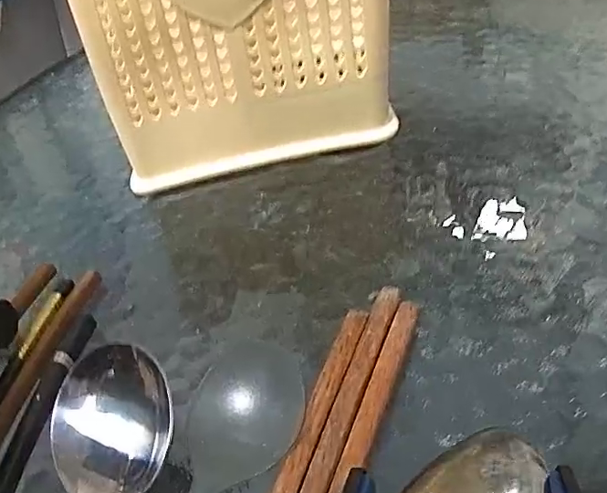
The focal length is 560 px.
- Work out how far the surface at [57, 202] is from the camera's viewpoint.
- Close to 29.4 cm.
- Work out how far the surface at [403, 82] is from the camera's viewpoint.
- Close to 32.0 cm.
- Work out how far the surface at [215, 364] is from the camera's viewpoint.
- Close to 18.2 cm.
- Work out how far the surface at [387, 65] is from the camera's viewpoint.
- Close to 24.7 cm.
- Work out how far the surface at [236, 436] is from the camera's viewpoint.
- Close to 15.8 cm.
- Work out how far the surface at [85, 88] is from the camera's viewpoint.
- Close to 43.5 cm.
